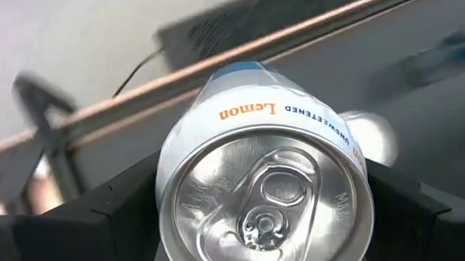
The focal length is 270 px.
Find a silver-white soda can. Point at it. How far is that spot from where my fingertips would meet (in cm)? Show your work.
Where the fingertips would meet: at (258, 161), depth ≈ 11.0 cm
Silver-white soda can: at (263, 197), depth ≈ 7.6 cm
Ahead = object depth - fingertip depth = 7.6 - 11.0 = -3.4 cm
Right of the fingertips ≈ -0.2 cm
Down from the fingertips ≈ 0.4 cm
Distance = √(ahead² + right² + down²) = √((-3.4)² + (-0.2)² + 0.4²) = 3.4 cm
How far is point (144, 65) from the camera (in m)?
1.210
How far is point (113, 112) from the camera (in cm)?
32.7
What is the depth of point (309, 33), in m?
0.381
